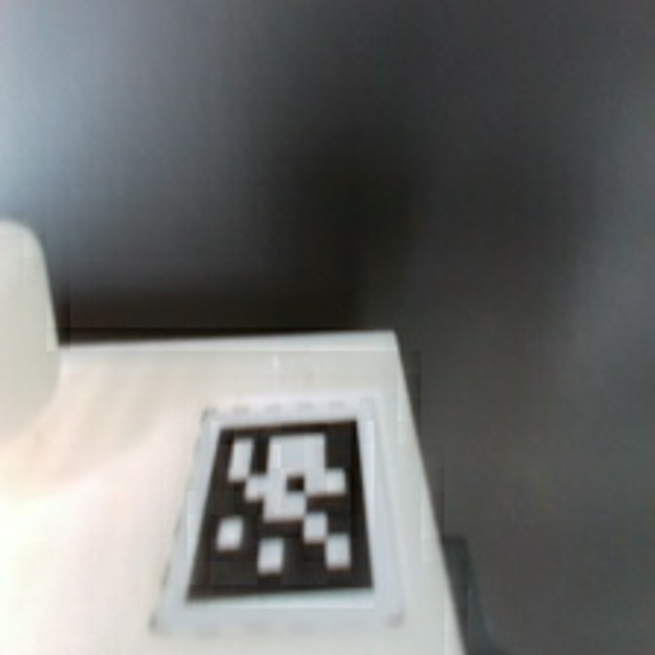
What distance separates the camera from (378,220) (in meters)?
0.101

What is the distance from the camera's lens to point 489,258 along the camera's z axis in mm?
103

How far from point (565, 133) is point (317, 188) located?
0.173 feet

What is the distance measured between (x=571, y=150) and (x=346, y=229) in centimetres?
4.9

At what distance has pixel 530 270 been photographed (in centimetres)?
10.4

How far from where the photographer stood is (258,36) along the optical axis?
0.304 feet

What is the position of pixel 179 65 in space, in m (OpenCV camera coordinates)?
(-0.031, -0.029, 0.094)

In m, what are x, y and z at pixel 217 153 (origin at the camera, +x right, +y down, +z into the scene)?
(-0.024, -0.020, 0.097)

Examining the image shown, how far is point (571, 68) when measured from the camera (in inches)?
3.73

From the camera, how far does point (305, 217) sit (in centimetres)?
10.0

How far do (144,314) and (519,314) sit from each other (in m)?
0.085

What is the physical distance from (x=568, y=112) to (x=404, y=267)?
0.125 feet

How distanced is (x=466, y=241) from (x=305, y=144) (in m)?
0.037

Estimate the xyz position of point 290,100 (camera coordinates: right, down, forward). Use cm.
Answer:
(-0.9, -2.6, 9.5)

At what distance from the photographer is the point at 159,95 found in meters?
0.095

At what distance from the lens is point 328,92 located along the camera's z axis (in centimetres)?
9.5

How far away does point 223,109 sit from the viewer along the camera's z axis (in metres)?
0.095
